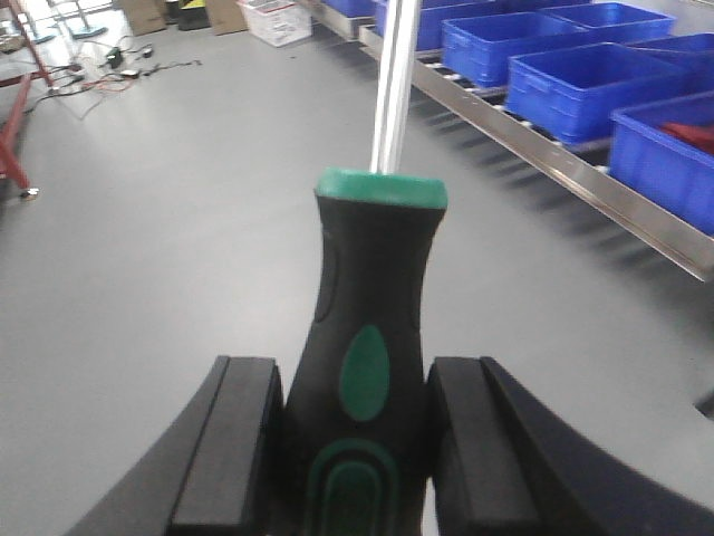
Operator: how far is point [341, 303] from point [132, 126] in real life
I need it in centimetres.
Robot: 315.3 centimetres.
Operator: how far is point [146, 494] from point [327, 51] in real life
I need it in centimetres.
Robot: 361.3 centimetres.
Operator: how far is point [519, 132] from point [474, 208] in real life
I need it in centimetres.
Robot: 37.8 centimetres.
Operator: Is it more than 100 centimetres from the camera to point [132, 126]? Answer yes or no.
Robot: Yes.
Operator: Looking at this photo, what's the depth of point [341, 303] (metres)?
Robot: 0.109 metres.
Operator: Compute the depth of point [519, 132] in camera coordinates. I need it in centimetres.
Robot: 169.6 centimetres.
